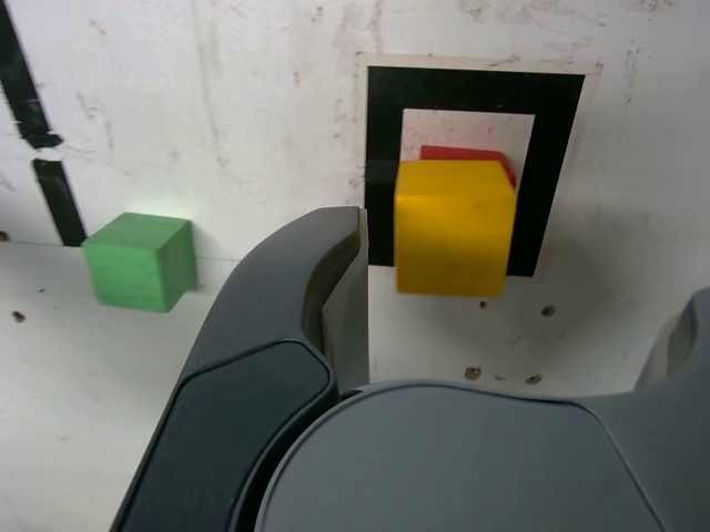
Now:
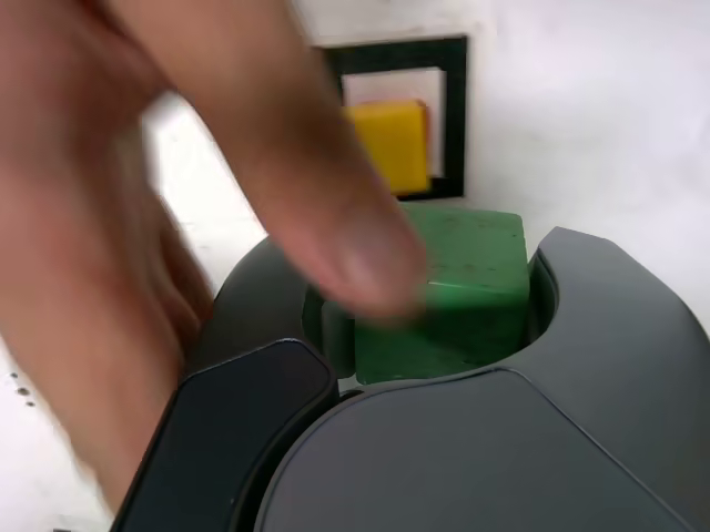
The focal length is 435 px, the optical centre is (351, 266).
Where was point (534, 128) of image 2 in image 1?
[645, 207]
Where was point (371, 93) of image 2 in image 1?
[437, 135]
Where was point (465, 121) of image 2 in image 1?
[555, 187]
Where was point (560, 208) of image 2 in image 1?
[654, 308]
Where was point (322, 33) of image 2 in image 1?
[385, 49]
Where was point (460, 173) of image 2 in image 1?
[535, 250]
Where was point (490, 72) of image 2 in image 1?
[604, 130]
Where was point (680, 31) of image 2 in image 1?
out of view
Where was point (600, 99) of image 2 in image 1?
out of view
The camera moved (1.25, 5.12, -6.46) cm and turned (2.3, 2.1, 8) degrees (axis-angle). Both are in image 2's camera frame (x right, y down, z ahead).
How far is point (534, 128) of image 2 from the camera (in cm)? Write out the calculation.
Match in image 1: (645, 207)
Lens distortion: small
Without the rotation = (645, 207) rotated by (-2.3, -2.1, -8) degrees = (611, 188)
Shift in x = 611 − 534 = 77 px
Pixels from centre = 611 − 351 = 260 px
Depth = (focal length × move right − pixels from centre × move ahead) / shift = (435 × 1.25 − 260 × (-6.46)) / 77 = (543.75 − (-1679.6)) / 77 = 2223.35 / 77 = 28.9 cm
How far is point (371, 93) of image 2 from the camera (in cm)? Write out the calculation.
Match in image 1: (437, 135)
Lens distortion: small
Without the rotation = (437, 135) rotated by (-2.3, -2.1, -8) degrees = (402, 145)
Shift in y = 145 − 93 = 52 px
Pixels from centre = 145 − 266 = -121 px
Depth = (focal length × move down − pixels from centre × move ahead) / shift = (435 × 5.12 − (-121) × (-6.46)) / 52 = (2227.2 − 781.66) / 52 = 1445.54 / 52 = 27.8 cm
